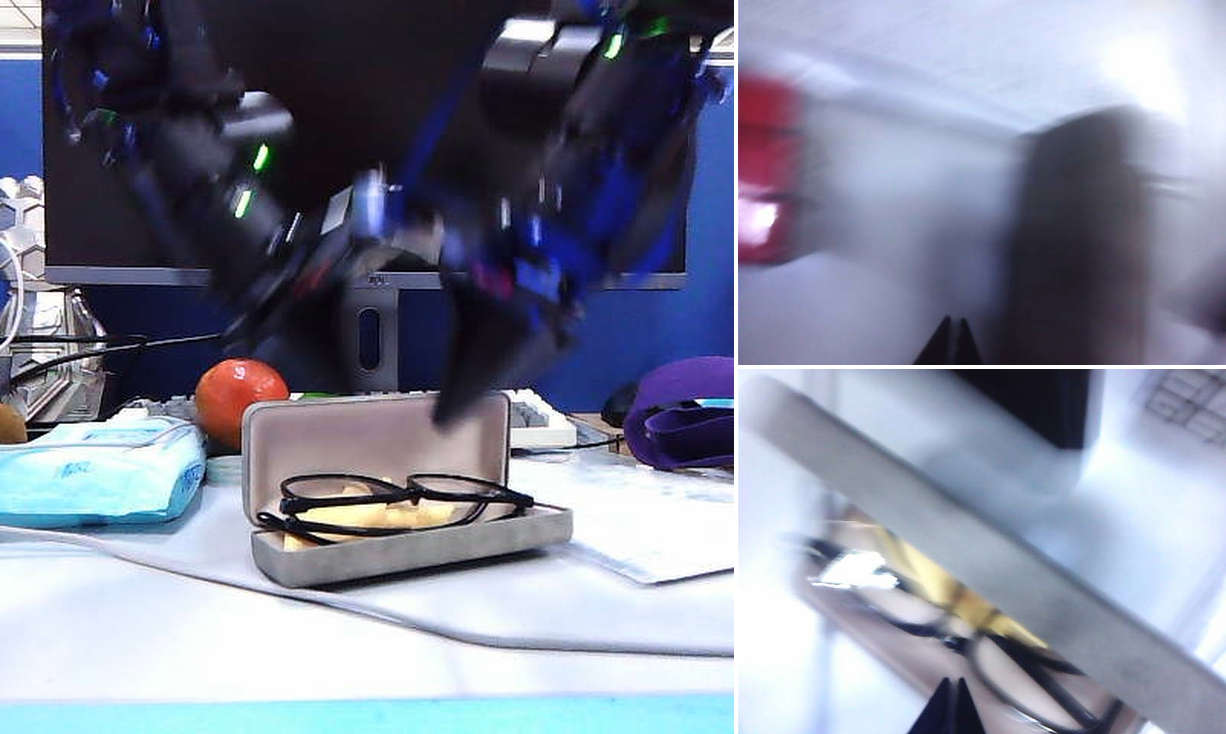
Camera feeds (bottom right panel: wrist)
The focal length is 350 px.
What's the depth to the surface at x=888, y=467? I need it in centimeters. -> Approx. 10.1 centimetres.
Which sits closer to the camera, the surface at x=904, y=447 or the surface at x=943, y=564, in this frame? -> The surface at x=943, y=564.
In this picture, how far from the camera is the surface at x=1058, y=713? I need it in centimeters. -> Approx. 16.4 centimetres.
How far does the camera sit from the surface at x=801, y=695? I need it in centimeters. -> Approx. 18.8 centimetres.
